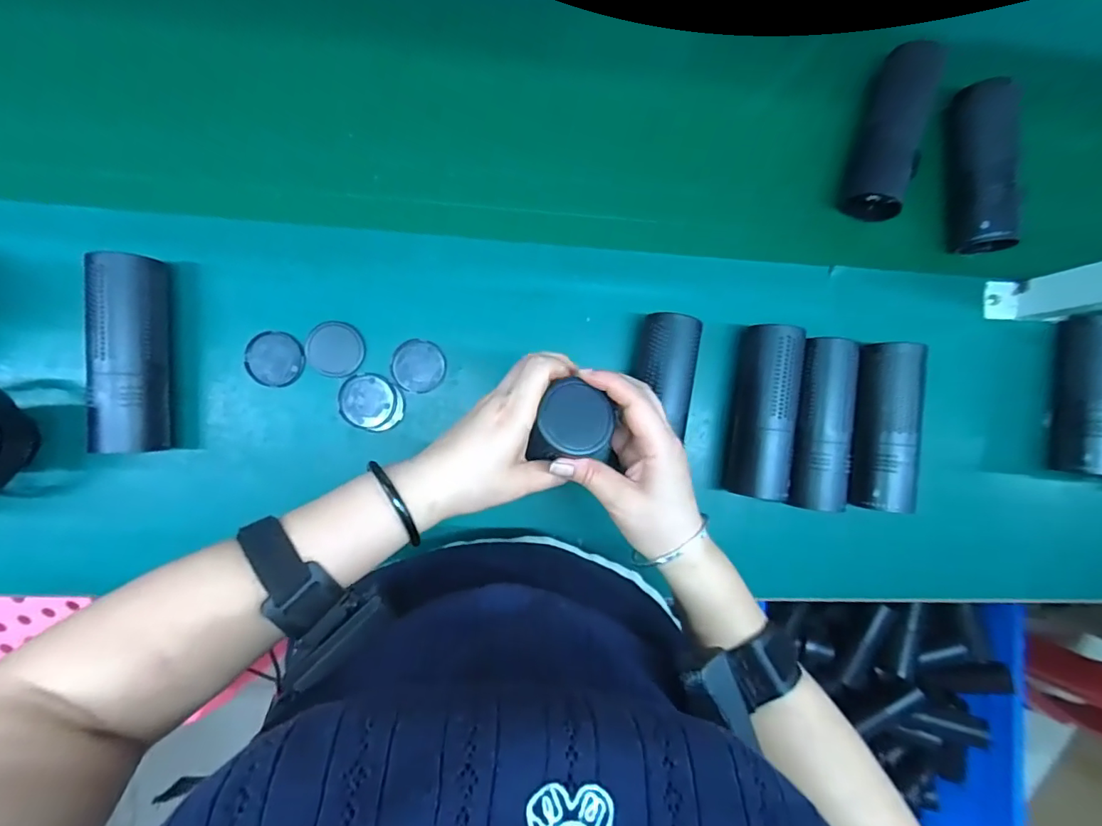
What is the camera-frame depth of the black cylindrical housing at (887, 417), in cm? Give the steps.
Edge pixels: (895, 342), (881, 511)
Real size across the view ≈ 17.0 cm
Size in the image = √((895 - 881)² + (511 - 342)²) = 170 px
Focal length ≈ 520 px
Distance from the camera = focal length × real size / size in the image = 520 × 17.0 / 170 = 52.0 cm
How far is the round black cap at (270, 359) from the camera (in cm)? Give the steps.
Edge pixels: (243, 360), (305, 360)
Real size across the view ≈ 5.7 cm
Size in the image = 305 - 243 = 62 px
Distance from the camera = focal length × real size / size in the image = 520 × 5.7 / 62 = 47.8 cm
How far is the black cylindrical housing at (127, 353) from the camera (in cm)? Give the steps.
Edge pixels: (126, 253), (127, 454)
Real size across the view ≈ 17.3 cm
Size in the image = √((127 - 126)² + (454 - 253)²) = 201 px
Distance from the camera = focal length × real size / size in the image = 520 × 17.3 / 201 = 44.8 cm
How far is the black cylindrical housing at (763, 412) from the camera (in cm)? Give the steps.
Edge pixels: (773, 324), (754, 498)
Real size across the view ≈ 17.1 cm
Size in the image = √((773 - 754)² + (498 - 324)²) = 175 px
Distance from the camera = focal length × real size / size in the image = 520 × 17.1 / 175 = 50.8 cm
